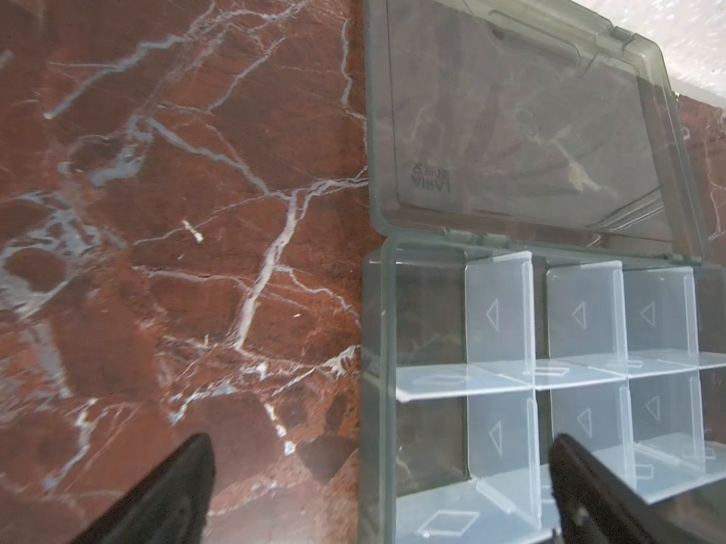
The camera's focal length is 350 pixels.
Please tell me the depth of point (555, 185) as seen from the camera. 26.0cm
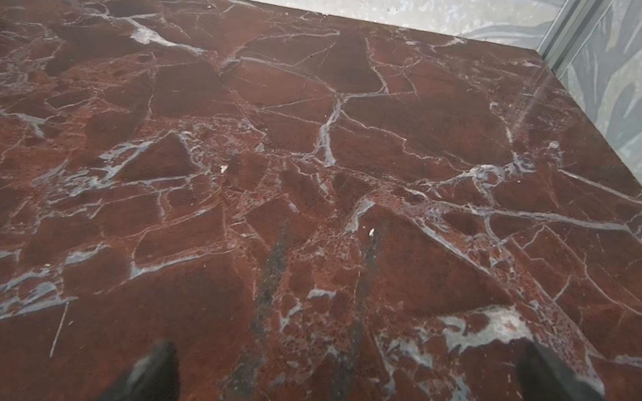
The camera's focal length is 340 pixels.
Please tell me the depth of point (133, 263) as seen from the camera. 18.2cm
